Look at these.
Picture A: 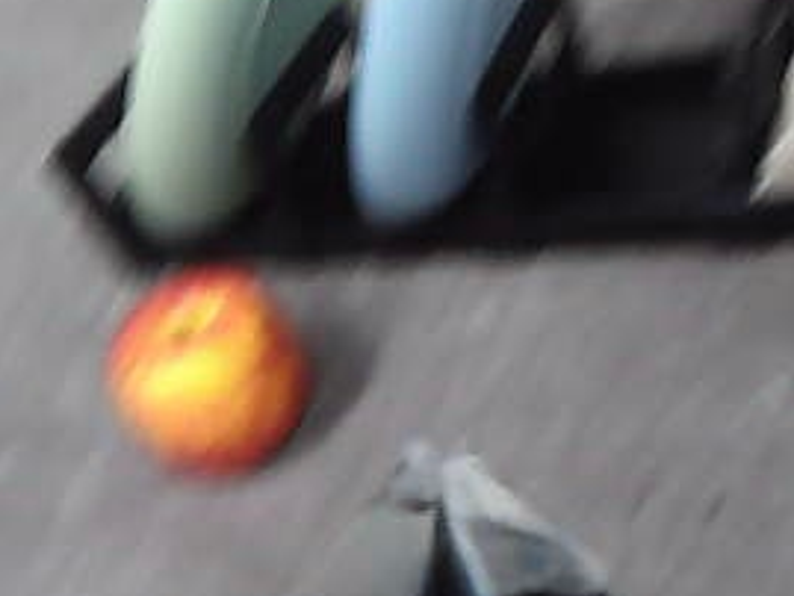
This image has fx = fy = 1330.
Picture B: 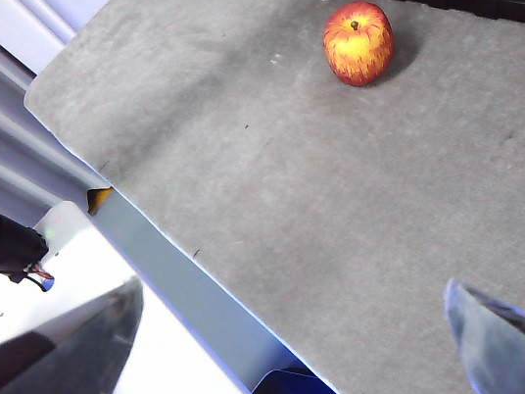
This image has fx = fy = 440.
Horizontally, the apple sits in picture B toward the right.
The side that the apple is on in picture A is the left.
